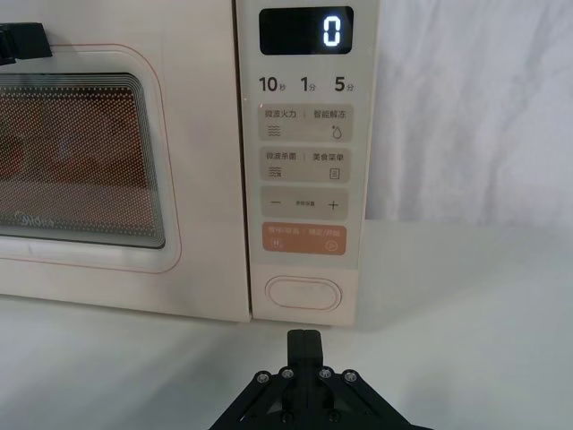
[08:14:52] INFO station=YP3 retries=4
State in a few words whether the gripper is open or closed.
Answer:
It looks closed.
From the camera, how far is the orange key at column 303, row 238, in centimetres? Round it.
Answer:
Roughly 25 centimeters from the viewpoint.
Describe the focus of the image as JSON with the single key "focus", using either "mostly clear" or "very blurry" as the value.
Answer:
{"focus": "mostly clear"}
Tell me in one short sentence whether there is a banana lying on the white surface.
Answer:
No, there is no banana on the white surface.
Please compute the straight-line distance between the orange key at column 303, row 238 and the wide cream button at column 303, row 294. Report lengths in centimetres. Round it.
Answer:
Close to 5 centimeters.
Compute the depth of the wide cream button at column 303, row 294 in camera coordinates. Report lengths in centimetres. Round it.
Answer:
It's 27 centimeters away.
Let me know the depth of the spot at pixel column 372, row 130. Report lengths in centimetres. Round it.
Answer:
52 centimeters from the camera.
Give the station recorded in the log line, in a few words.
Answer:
Station YP3
